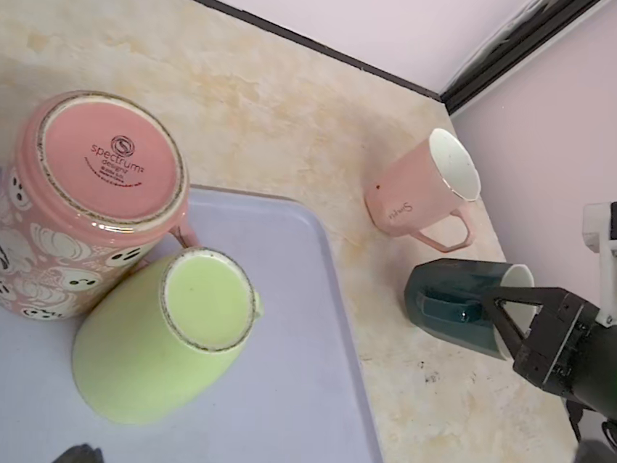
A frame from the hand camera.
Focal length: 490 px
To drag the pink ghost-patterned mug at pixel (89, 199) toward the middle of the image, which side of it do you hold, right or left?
Right.
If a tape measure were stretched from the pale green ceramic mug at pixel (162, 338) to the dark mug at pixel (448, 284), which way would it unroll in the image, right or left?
Right.
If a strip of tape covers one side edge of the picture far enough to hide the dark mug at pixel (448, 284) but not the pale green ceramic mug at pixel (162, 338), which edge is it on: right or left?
Right.
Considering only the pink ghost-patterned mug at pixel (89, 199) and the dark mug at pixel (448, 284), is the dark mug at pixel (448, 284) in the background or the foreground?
The background.
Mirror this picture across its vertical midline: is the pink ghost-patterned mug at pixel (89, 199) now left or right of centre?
Right.
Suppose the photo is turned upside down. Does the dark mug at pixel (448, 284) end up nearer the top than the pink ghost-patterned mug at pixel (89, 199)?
Yes.
